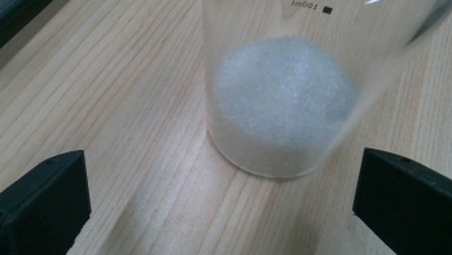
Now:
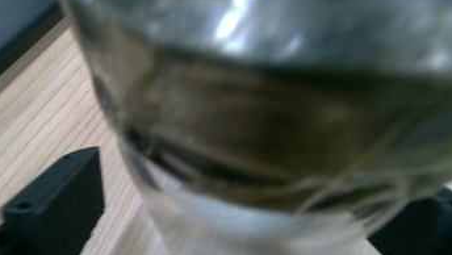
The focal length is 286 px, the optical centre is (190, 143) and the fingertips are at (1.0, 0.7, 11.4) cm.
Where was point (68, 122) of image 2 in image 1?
[116, 44]
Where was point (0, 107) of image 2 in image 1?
[52, 31]
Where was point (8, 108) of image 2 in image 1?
[60, 32]
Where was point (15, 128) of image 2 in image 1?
[67, 48]
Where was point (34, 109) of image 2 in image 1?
[84, 33]
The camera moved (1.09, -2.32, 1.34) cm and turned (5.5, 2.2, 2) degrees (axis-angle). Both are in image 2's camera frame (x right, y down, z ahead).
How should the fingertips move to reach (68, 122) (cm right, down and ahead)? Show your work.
In image 1: (116, 44)
Lens distortion: small
Corrected for the turn = (116, 44) rotated by (-5.5, -2.2, -2) degrees = (103, 76)
Disparity in y = 76 - 122 = -46 px
Pixels from centre = 76 - 143 = -67 px
Depth = (focal length * move down - pixels from centre * move ahead) / disparity = (286 * (-2.32) - (-67) * 1.34) / (-46) = (-663.52 - (-89.78)) / (-46) = -573.74 / (-46) = 12.5 cm
Right of the camera = (x - centre x) * depth / focal length = (68 - 190) * 12.5 / 286 = -5.3 cm
Down from the camera = (y - centre y) * depth / focal length = (122 - 143) * 12.5 / 286 = -0.9 cm
Offset = (right, down, depth) - fingertips = (-5.3, -0.9, 12.5) - (1.0, 0.7, 11.4) = (-6.3, -1.6, 1.1) cm
Between the fingers? no
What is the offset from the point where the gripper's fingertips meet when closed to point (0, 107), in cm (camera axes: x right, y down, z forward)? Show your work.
In image 1: (52, 31)
Lens distortion: small
Corrected for the turn = (52, 31) rotated by (-5.5, -2.2, -2) degrees = (39, 65)
Disparity in y = 65 - 107 = -42 px
Pixels from centre = 65 - 143 = -78 px
Depth = (focal length * move down - pixels from centre * move ahead) / disparity = (286 * (-2.32) - (-78) * 1.34) / (-42) = (-663.52 - (-104.52)) / (-42) = -559 / (-42) = 13.3 cm
Right of the camera = (x - centre x) * depth / focal length = (0 - 190) * 13.3 / 286 = -8.8 cm
Down from the camera = (y - centre y) * depth / focal length = (107 - 143) * 13.3 / 286 = -1.7 cm
Offset = (right, down, depth) - fingertips = (-8.8, -1.7, 13.3) - (1.0, 0.7, 11.4) = (-9.8, -2.4, 1.9) cm
Between the fingers? no
